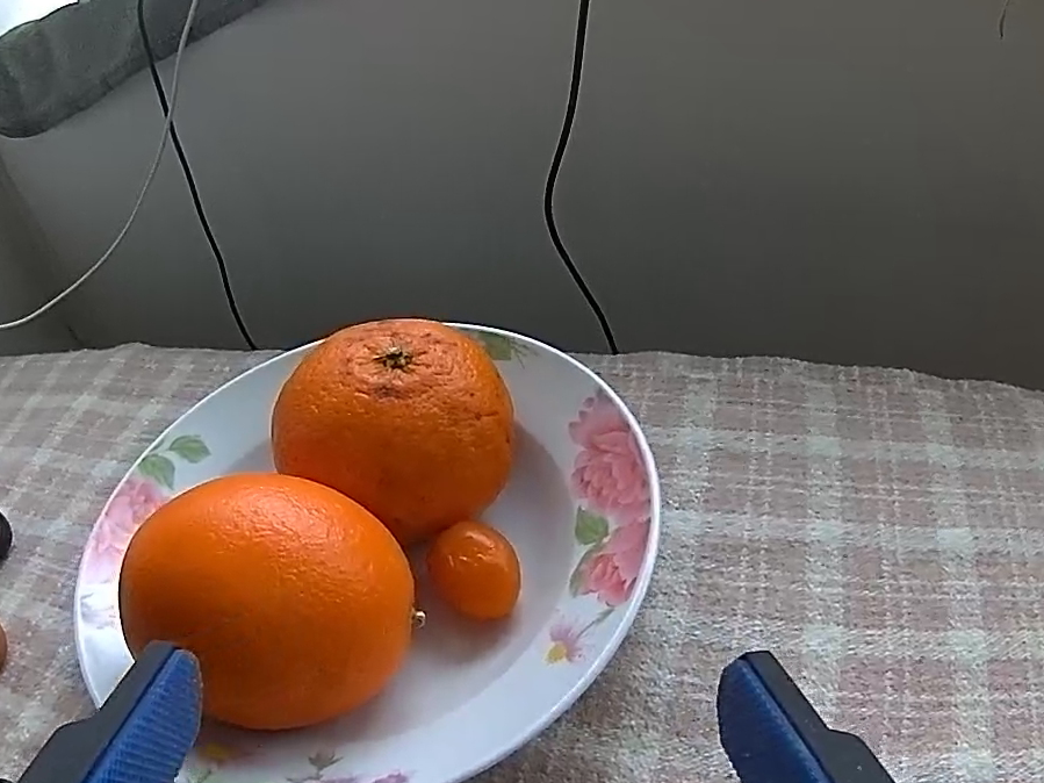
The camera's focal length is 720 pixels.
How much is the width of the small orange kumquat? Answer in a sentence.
The real width of the small orange kumquat is roughly 2.5 centimetres.
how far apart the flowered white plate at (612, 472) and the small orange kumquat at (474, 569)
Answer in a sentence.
Measured point to point, the flowered white plate and the small orange kumquat are 4.8 centimetres apart.
